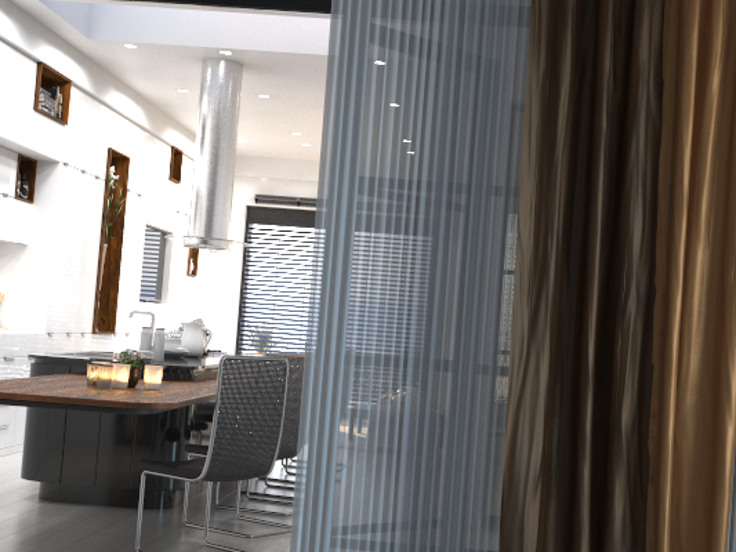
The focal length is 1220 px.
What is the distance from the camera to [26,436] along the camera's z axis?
295 inches

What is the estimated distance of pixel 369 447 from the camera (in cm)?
325

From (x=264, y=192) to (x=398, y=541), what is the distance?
43.6ft

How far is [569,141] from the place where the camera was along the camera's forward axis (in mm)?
3135

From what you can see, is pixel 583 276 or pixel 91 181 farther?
pixel 91 181

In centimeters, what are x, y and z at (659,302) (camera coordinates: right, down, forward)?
(76, 7, 314)

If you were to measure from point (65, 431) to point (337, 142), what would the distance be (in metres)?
4.65

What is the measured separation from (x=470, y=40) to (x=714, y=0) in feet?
2.13

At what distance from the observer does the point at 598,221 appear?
309 cm

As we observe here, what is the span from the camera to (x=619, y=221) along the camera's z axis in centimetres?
314

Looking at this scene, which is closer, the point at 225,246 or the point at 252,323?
the point at 225,246

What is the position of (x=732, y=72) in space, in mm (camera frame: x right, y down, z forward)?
(958, -535, 3171)

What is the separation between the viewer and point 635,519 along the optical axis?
10.2ft

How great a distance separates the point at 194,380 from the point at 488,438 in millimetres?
4543

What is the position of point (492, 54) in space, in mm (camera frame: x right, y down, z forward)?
(333, -593, 3268)

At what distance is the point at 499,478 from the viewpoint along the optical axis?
3.21m

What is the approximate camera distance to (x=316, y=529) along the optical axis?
127 inches

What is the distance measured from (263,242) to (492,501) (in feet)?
44.7

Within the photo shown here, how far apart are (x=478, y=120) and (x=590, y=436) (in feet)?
2.88

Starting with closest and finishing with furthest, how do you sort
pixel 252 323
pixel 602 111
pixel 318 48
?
1. pixel 602 111
2. pixel 318 48
3. pixel 252 323

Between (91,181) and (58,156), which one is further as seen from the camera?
(91,181)

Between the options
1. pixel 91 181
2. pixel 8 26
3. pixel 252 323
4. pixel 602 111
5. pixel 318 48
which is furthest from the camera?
pixel 252 323

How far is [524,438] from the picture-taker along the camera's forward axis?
304 cm
